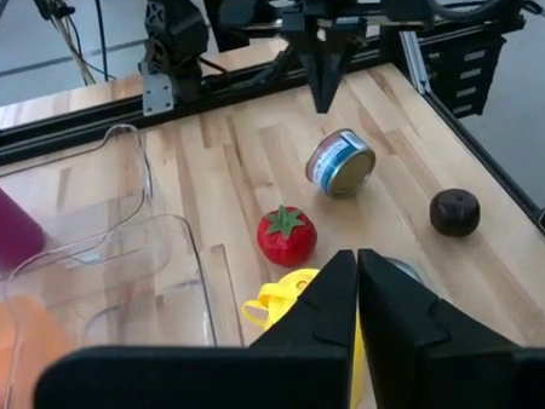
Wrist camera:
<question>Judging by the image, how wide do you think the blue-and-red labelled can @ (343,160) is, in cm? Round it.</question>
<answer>8 cm wide.</answer>
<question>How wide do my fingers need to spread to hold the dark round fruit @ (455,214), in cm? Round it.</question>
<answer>Around 5 cm, I'd say.</answer>
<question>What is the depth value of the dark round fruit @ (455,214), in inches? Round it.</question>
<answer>The camera is 17 in from the dark round fruit @ (455,214).</answer>
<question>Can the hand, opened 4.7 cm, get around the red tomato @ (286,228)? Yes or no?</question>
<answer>No</answer>
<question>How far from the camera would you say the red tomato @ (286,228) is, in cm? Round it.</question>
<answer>It's roughly 42 cm from the lens.</answer>
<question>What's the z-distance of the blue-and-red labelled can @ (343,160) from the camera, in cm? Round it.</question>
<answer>46 cm from the camera.</answer>
